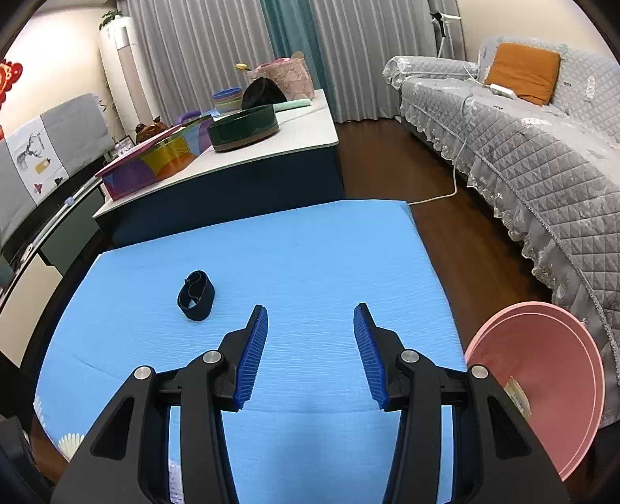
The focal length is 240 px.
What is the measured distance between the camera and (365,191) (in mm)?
1022

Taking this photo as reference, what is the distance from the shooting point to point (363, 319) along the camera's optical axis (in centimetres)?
10.3

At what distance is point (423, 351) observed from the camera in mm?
186

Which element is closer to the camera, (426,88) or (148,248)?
(148,248)

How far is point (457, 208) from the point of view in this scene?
0.811 meters

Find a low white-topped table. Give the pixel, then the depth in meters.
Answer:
(270, 143), 0.390 meters

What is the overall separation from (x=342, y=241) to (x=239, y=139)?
0.272 m

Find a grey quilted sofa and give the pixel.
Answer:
[547, 159]

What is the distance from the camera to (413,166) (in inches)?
44.29

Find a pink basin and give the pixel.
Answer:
[547,381]

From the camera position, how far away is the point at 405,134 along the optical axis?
1518 mm

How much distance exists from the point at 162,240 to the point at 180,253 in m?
0.096

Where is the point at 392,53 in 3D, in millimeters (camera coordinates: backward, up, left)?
(-1459, 1687, -699)

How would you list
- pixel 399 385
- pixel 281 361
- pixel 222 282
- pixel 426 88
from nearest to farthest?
pixel 399 385
pixel 281 361
pixel 222 282
pixel 426 88

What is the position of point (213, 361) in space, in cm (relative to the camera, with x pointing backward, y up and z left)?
(-7.2, -3.7, 3.3)

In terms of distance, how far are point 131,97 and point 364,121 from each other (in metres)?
2.067

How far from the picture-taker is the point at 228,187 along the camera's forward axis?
0.379m

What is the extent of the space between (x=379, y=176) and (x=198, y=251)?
97.1cm

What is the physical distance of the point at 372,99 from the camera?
1789 mm

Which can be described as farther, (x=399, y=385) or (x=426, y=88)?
(x=426, y=88)
